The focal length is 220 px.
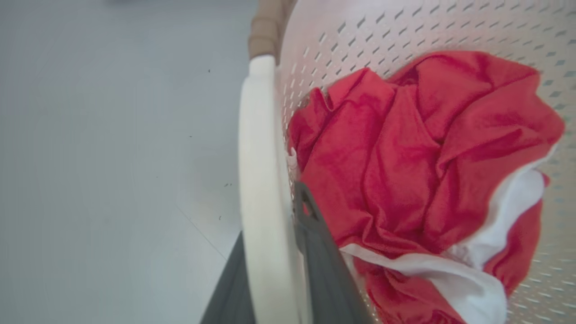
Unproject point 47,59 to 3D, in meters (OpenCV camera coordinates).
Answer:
(-0.302, -0.141, 0.260)

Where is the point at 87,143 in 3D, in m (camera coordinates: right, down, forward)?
(-0.232, -0.032, 0.250)

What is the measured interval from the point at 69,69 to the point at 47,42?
0.055 metres

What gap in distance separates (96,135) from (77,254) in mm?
134

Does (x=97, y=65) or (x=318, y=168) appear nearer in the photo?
(x=318, y=168)

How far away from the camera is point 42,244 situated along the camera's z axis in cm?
23.1

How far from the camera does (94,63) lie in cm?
26.2

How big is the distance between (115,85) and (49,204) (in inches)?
6.12

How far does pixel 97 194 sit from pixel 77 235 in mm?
48

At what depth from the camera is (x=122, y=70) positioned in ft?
0.848

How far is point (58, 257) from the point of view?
0.748ft

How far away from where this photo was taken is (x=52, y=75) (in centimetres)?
25.8

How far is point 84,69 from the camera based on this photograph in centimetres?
26.1

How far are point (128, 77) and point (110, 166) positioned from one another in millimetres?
107

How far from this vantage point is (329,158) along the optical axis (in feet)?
0.496

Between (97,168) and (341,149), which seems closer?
(341,149)

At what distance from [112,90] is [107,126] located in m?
0.045

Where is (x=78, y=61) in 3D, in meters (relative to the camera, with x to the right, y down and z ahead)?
(-0.259, -0.137, 0.262)

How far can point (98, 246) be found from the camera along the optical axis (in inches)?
9.09

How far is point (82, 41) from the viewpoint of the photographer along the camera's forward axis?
26.5 centimetres
